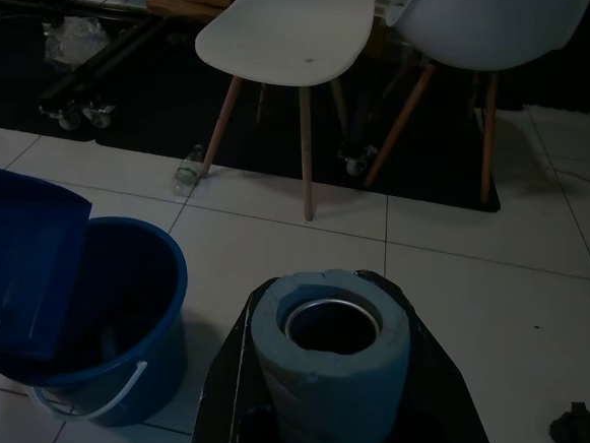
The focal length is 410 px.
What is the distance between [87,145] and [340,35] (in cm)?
87.0

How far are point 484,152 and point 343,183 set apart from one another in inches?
16.29

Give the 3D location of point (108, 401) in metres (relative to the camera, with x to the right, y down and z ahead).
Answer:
(-0.296, 0.285, 0.648)

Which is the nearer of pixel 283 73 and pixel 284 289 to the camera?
pixel 284 289

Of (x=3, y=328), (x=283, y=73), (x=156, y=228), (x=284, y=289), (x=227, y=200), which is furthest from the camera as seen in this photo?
(x=227, y=200)

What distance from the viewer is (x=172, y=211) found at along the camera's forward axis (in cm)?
114.9

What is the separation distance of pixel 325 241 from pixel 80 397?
0.68 m

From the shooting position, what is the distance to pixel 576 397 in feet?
2.89

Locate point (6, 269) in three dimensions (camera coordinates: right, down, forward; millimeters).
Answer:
(-425, 71, 598)

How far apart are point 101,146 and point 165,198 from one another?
0.34 m

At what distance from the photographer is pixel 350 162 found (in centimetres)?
125.0

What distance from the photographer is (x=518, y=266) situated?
1.11 meters

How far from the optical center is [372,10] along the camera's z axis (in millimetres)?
1053

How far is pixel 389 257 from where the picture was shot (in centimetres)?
109.4

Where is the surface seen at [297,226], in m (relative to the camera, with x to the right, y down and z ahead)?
(0.004, 0.014, 1.149)

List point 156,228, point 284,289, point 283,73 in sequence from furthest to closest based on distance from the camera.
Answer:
point 283,73, point 156,228, point 284,289

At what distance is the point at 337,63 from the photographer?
37.07 inches

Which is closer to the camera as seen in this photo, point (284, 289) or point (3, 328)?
point (284, 289)

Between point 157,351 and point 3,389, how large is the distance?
0.41 metres

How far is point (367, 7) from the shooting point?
105.6 centimetres

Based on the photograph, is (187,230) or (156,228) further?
(187,230)

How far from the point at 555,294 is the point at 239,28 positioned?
104.8cm

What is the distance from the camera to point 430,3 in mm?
932
